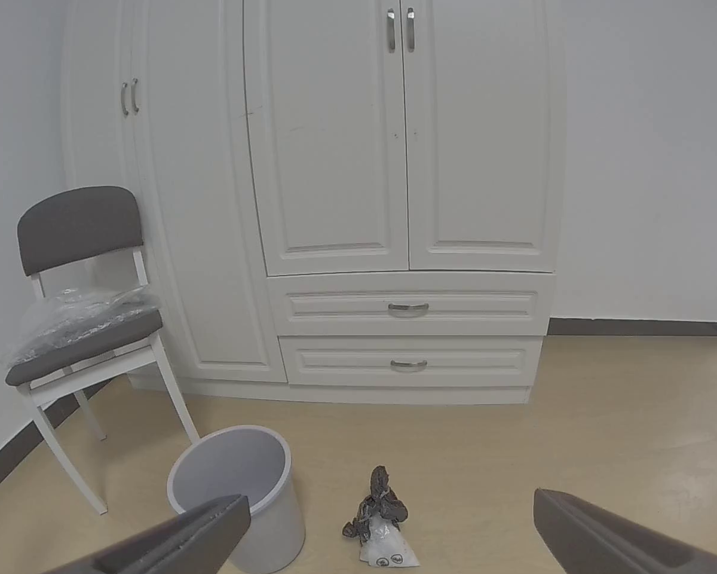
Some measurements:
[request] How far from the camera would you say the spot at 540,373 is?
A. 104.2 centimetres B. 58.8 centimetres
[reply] A.
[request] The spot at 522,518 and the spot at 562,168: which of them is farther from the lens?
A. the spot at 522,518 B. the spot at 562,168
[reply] B.
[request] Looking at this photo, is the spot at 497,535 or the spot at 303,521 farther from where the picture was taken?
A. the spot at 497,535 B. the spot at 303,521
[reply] B.
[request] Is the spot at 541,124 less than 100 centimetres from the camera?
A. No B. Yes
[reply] B.
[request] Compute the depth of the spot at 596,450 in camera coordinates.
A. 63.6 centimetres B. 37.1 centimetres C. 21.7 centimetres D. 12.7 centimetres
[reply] A.
